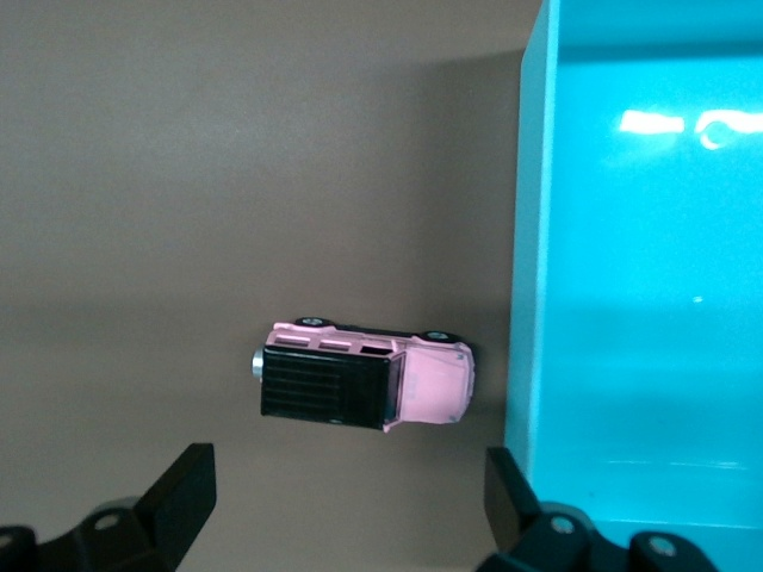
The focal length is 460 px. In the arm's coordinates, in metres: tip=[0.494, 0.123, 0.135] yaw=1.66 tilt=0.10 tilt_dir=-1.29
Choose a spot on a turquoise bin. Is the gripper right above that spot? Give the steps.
Turquoise bin: pixel (632, 299)
Spot straight below the gripper: (378, 375)
Offset right in the picture ≈ 0.153 m
Offset up in the picture ≈ 0.035 m
Picture right, in the arm's axes = (cos(yaw), sin(yaw)) = (cos(1.66), sin(1.66)) = (-0.089, 0.996)
Picture up, in the arm's axes = (-sin(yaw), cos(yaw)) = (-0.996, -0.089)
Move = offset right * picture right + offset up * picture up = 0.153 * (-0.089, 0.996) + 0.035 * (-0.996, -0.089) = (-0.048, 0.149) m
Target = tip + move = (0.494, 0.123) + (-0.048, 0.149) = (0.446, 0.272) m
Distance to move = sqrt((-0.048)^2 + 0.149^2) = 0.157 m
Lined up (within 0.02 m)? 0.157 >= 0.02, so no
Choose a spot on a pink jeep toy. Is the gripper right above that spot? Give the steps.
Pink jeep toy: pixel (364, 384)
Spot straight below the gripper: (378, 375)
Offset right in the picture ≈ -0.008 m
Offset up in the picture ≈ -0.005 m
Picture right, in the arm's axes = (cos(yaw), sin(yaw)) = (cos(1.66), sin(1.66)) = (-0.089, 0.996)
Picture up, in the arm's axes = (-sin(yaw), cos(yaw)) = (-0.996, -0.089)
Move = offset right * picture right + offset up * picture up = -0.008 * (-0.089, 0.996) + (-0.005) * (-0.996, -0.089) = (0.006, -0.008) m
Target = tip + move = (0.494, 0.123) + (0.006, -0.008) = (0.500, 0.115) m
Distance to move = sqrt(0.006^2 + (-0.008)^2) = 0.010 m
Lined up (within 0.02 m)? 0.010 < 0.02, so yes
